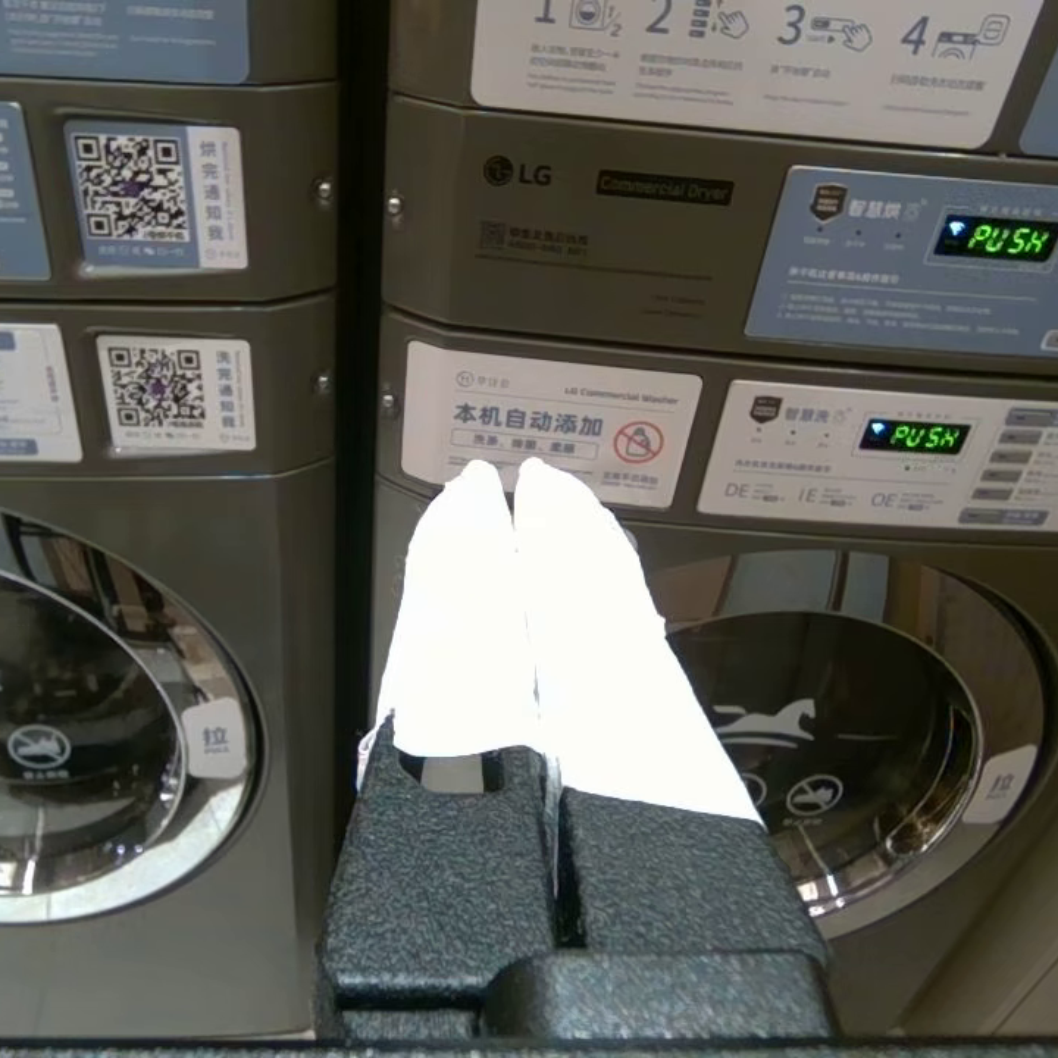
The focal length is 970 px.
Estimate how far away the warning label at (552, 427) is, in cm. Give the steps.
Physical span ≈ 18.7 cm
Edges: (404, 409), (681, 443)
Apparent span = √((681 - 404)² + (443 - 409)²) = 279 px
Depth = focal length · physical span / apparent span = 970 · 18.7 / 279 = 65.0 cm
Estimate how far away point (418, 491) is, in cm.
68.8
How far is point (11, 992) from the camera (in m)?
1.087
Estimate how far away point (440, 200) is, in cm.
56.4
